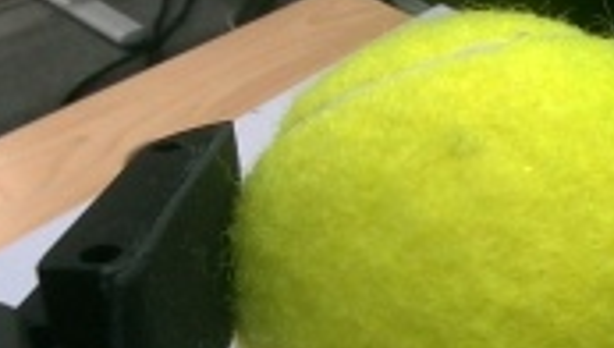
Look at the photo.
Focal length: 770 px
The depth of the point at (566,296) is 8.1 cm.
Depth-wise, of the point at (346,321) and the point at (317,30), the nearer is the point at (346,321).
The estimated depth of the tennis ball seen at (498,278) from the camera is 8.2 cm.
